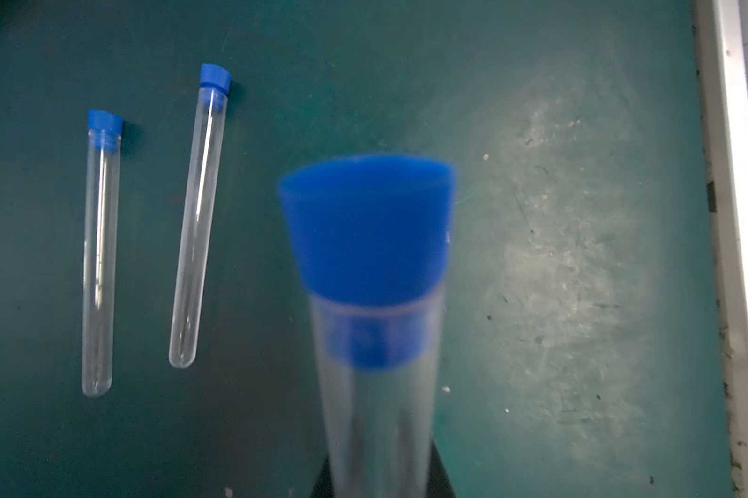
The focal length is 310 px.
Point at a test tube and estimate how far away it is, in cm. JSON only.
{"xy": [213, 75], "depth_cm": 17.7}
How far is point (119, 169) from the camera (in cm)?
19.3
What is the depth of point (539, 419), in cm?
16.0
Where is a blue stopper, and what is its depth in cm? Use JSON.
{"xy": [104, 122], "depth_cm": 18.6}
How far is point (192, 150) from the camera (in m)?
0.187
